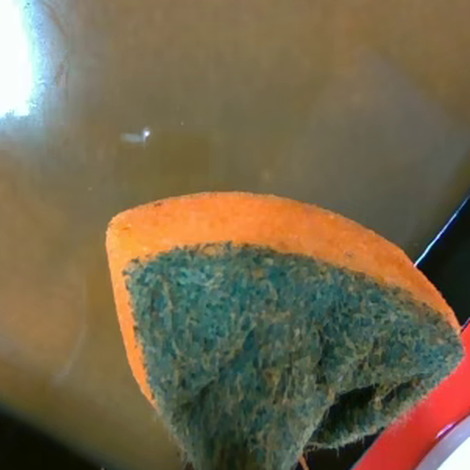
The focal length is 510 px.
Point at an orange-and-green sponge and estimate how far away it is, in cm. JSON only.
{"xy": [275, 338], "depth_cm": 6.9}
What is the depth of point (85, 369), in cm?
17.4
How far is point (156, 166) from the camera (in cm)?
16.3
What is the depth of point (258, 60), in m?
0.160
